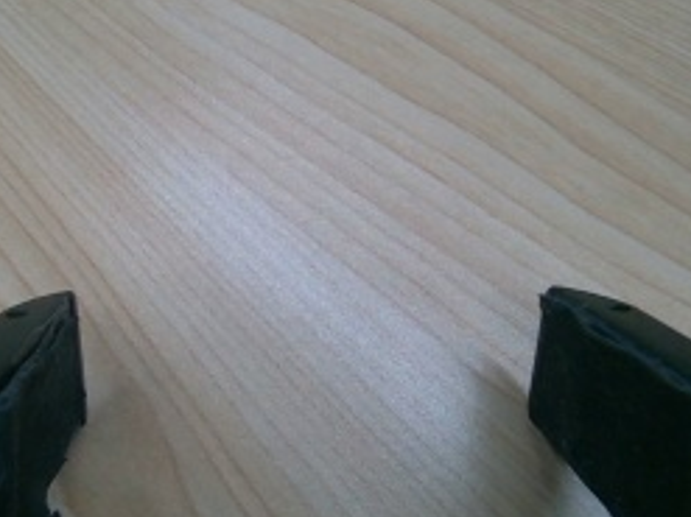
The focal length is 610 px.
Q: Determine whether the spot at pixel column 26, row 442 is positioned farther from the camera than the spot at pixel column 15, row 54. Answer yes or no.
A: no
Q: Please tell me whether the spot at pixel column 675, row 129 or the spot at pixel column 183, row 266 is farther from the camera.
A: spot at pixel column 675, row 129
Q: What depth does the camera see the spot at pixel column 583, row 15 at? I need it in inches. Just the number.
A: 6.6
